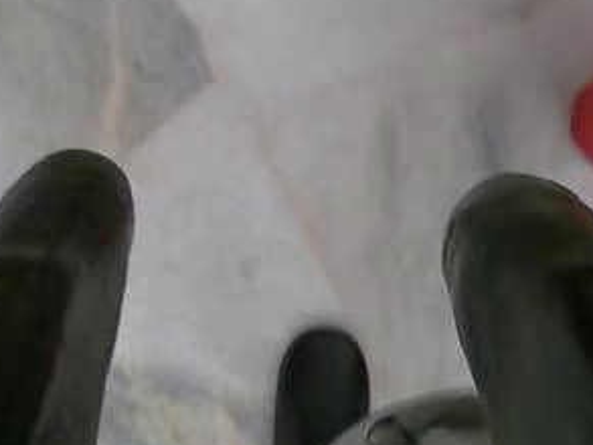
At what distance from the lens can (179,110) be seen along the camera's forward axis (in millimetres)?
649

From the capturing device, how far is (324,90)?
0.66 m

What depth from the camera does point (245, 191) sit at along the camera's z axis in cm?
64.8

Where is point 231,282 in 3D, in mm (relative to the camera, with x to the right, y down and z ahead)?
(-51, 46, 642)

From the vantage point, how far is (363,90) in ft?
2.17

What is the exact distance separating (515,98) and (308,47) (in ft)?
0.56

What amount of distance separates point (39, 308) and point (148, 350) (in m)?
0.58

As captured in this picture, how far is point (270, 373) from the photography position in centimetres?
63.9

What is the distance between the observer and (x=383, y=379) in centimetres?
64.6

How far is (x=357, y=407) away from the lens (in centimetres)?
59.2

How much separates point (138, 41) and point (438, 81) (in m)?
0.24

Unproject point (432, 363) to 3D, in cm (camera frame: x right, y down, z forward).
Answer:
(10.4, 10.8, 65.1)

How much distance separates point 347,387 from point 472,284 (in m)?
0.52

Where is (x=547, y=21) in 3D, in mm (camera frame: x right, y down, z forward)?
(205, -165, 680)

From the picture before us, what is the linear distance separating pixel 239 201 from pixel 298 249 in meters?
0.06

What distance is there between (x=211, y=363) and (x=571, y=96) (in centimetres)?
35.8

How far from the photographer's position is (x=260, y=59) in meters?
0.66

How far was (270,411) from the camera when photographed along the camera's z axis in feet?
2.09
